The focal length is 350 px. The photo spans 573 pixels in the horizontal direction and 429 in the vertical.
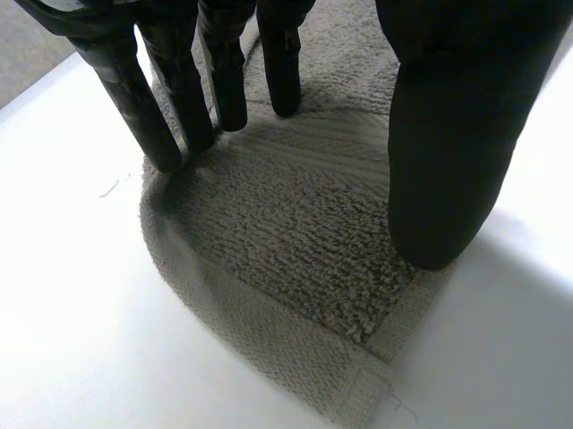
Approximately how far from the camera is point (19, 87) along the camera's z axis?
62.1 centimetres

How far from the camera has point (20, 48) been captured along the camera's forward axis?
59.6 centimetres
